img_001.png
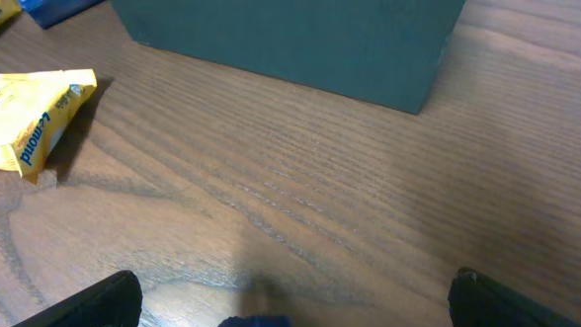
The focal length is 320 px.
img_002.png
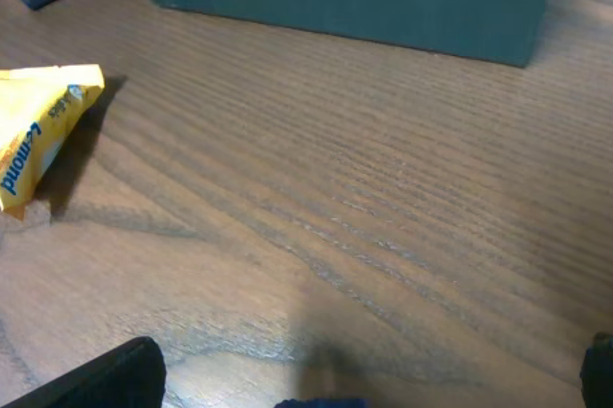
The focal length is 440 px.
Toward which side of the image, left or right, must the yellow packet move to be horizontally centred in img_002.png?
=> Right.
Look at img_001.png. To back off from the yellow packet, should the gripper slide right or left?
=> Right.
